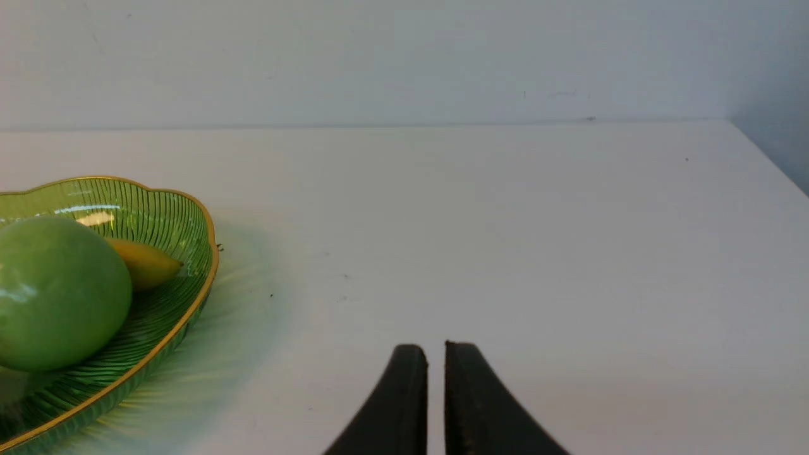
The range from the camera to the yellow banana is 357 mm.
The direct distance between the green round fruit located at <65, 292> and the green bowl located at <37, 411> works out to 68 mm.
